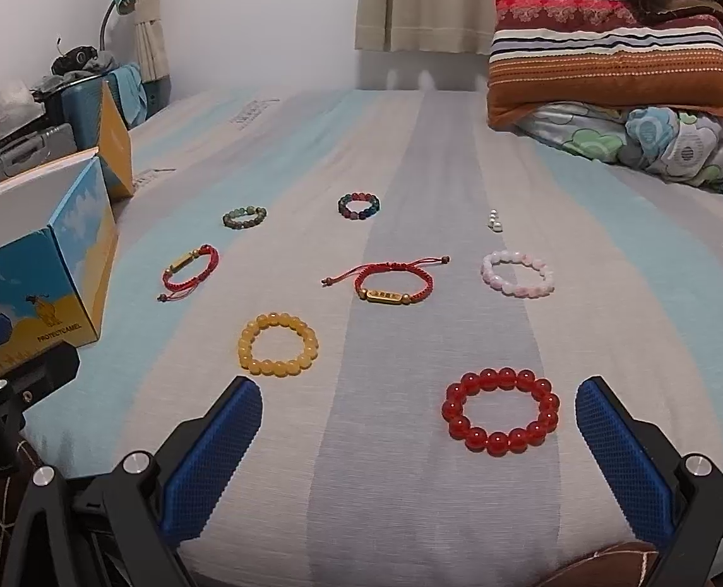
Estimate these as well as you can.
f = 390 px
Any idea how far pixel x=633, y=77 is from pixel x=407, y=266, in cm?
70.4
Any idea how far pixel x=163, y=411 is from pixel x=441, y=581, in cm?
21.5
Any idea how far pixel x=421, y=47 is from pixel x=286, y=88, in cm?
52.6
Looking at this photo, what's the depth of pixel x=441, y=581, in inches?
6.6
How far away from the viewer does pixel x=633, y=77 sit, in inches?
22.8
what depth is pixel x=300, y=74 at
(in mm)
1261
